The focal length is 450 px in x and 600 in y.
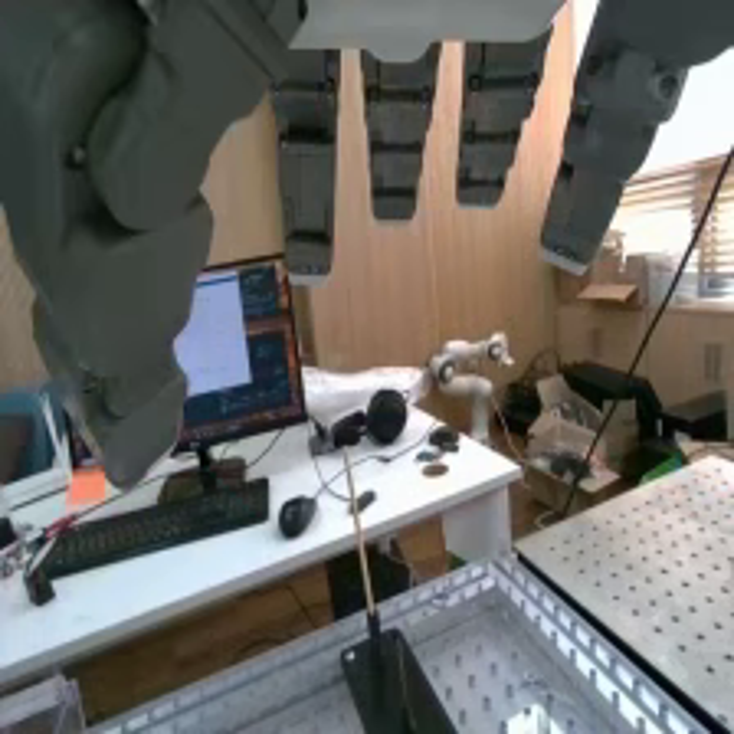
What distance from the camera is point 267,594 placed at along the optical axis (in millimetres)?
1935

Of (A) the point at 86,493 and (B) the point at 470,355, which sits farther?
(B) the point at 470,355

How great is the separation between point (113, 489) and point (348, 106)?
6.738ft

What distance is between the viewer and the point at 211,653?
1.713 metres

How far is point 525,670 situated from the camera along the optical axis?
42.4 cm

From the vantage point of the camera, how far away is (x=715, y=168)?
2.509m

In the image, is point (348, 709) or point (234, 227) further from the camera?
point (234, 227)

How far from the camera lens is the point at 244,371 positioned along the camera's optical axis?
3.547 ft

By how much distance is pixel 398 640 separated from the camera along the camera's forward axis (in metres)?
0.472

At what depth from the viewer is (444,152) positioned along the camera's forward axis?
285.8 cm

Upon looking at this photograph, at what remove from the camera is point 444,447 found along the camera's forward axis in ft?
3.528

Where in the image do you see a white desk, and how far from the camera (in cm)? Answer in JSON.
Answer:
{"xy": [394, 493], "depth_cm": 92.3}

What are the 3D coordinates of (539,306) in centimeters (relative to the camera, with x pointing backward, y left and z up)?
(-326.7, -122.0, 32.5)

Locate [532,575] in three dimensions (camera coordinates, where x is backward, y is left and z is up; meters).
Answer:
(-0.539, -0.194, -0.191)

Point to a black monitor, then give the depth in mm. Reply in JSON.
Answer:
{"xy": [244, 352], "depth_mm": 1081}

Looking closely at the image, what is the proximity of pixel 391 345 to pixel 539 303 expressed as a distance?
4.010 feet

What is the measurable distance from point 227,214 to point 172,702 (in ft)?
7.979

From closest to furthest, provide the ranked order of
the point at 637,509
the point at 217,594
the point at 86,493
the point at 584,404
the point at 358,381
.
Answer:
the point at 637,509, the point at 217,594, the point at 86,493, the point at 358,381, the point at 584,404

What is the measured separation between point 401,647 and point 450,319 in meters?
2.587
